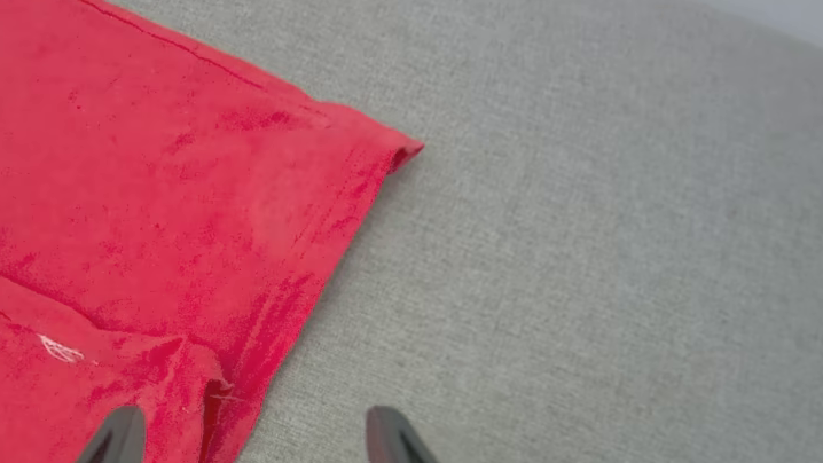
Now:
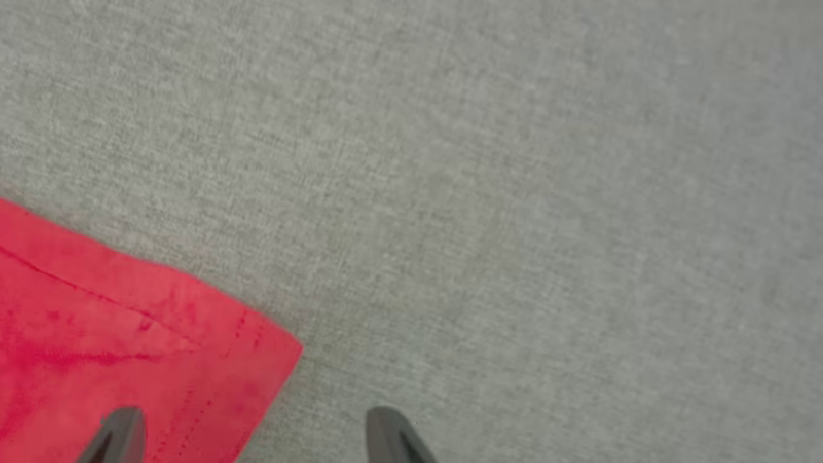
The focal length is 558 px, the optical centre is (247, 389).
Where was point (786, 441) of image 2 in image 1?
[768, 307]
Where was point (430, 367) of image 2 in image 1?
[500, 236]
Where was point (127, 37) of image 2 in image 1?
[307, 59]
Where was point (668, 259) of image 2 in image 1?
[653, 186]
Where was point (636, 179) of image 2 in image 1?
[623, 141]
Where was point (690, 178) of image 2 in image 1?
[659, 143]
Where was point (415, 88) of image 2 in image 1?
[476, 90]
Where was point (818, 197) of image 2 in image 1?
[753, 160]
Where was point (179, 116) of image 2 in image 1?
[337, 96]
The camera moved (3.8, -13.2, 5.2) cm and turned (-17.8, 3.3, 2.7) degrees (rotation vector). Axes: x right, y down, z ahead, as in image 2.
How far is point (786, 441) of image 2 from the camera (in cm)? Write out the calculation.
In image 1: (768, 307)
Lens distortion: too large to triangulate
Depth by eye ≈ 16.7 cm
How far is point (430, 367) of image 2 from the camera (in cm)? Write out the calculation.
In image 1: (500, 236)
Lens distortion: small
With the camera's turn undone = (500, 236) rotated by (17.8, -3.3, -2.7) degrees = (484, 19)
Shift in y = 19 - 367 = -348 px
Pixels from centre = 19 - 389 = -370 px
Depth = (focal length * move down - pixels from centre * move ahead) / shift = (558 * (-13.2) - (-370) * 5.2) / (-348) = (-7365.6 - (-1924)) / (-348) = -5441.6 / (-348) = 15.6 cm
